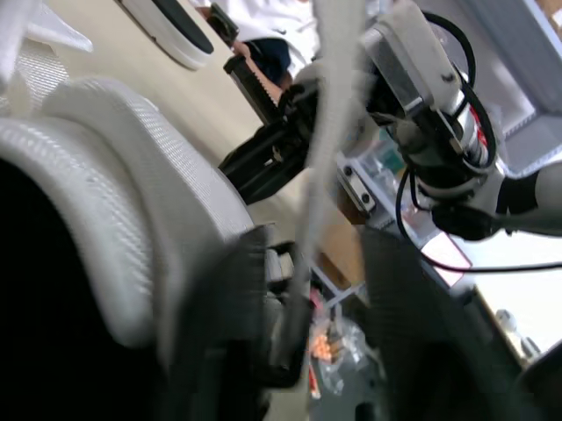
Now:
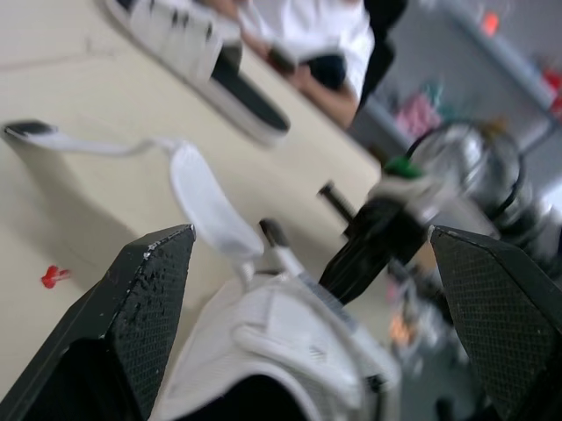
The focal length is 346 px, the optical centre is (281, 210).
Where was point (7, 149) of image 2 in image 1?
out of view
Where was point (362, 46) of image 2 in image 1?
[307, 44]
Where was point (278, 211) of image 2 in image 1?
[176, 112]
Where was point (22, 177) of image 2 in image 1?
out of view
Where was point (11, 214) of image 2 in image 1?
out of view
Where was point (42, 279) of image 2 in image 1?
out of view
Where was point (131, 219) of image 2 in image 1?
out of view
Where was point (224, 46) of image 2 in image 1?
out of view
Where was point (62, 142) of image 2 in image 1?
out of view
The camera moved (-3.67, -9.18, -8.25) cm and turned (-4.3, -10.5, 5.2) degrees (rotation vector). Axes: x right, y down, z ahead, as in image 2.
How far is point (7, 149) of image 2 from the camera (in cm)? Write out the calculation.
Same point in image 1: out of view, so can't triangulate
Estimated depth ≈ 19.7 cm
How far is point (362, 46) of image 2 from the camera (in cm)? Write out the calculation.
Same point in image 1: (307, 44)
Lens distortion: small
Without the rotation = (307, 44) rotated by (4.3, 10.5, -5.2) degrees = (357, 1)
Disparity in y = 1 - 46 = -45 px
Pixels from centre = 1 - 210 = -209 px
Depth = (focal length * move down - pixels from centre * move ahead) / disparity = (346 * (-9.18) - (-209) * (-8.25)) / (-45) = (-3176.28 - 1724.25) / (-45) = -4900.53 / (-45) = 108.9 cm
